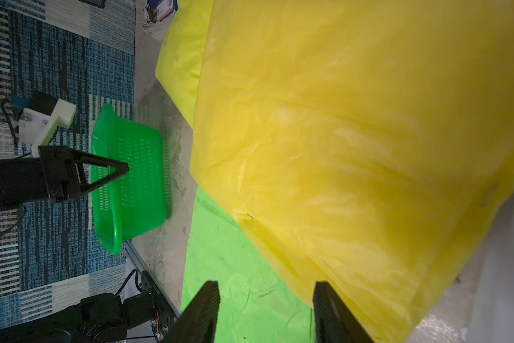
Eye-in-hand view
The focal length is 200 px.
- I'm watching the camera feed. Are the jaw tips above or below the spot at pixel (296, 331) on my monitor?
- Above
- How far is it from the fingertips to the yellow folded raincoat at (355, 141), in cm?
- 9.7 centimeters
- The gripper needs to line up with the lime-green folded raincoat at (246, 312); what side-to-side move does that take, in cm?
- Left: 2.5 centimeters
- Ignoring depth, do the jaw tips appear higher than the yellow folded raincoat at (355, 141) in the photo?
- No
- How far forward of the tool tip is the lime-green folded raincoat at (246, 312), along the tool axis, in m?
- 0.087 meters
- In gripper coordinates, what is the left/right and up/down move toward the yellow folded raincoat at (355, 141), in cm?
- Right: 5.5 centimeters, then up: 5.1 centimeters
